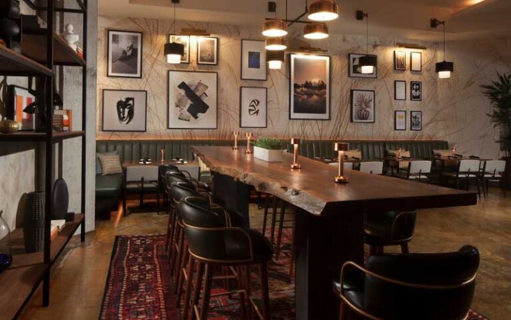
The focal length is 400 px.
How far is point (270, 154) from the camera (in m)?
3.389
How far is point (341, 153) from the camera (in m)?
2.209
